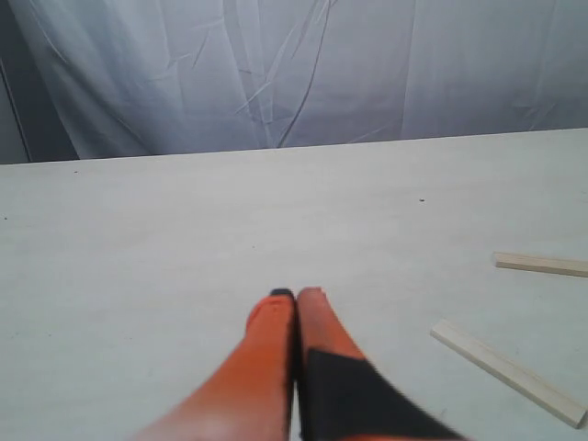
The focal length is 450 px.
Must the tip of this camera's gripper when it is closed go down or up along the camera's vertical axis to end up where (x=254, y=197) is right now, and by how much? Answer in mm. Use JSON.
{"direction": "up", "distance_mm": 35}

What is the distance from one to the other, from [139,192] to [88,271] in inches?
6.18

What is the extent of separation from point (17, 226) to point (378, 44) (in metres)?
0.593

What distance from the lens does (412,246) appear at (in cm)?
47.1

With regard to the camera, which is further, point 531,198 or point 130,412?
point 531,198

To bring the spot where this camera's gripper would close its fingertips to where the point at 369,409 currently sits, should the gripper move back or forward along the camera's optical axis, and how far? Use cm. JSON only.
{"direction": "back", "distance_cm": 5.3}

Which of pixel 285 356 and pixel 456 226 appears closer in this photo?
pixel 285 356

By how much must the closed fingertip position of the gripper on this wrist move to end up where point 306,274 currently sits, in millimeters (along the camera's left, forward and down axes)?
(-12, 310, 39)

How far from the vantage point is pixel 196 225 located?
0.504 m

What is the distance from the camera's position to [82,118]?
0.847m

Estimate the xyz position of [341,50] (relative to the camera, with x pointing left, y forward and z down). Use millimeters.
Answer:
(-82, 761, -250)

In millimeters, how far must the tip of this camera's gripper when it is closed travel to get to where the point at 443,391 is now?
247

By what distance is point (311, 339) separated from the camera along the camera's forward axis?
3.51 inches

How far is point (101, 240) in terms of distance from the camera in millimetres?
478

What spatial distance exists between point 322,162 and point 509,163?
266 mm

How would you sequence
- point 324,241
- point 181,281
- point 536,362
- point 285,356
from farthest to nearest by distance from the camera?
point 324,241 > point 181,281 > point 536,362 > point 285,356

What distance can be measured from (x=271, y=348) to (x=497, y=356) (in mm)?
317

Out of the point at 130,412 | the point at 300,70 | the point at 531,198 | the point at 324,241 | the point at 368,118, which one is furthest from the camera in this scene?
the point at 368,118

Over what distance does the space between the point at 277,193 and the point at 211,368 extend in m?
0.273

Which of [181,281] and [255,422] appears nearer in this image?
[255,422]

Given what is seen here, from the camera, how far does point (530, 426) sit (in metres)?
0.296

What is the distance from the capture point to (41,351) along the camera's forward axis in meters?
0.350

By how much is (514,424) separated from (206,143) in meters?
0.657

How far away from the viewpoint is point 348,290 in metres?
0.411

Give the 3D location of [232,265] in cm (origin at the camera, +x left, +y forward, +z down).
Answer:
(5.8, 44.1, 6.4)

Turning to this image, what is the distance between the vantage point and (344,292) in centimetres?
40.8

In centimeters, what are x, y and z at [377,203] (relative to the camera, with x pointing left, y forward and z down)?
(-10.3, 54.8, 0.4)
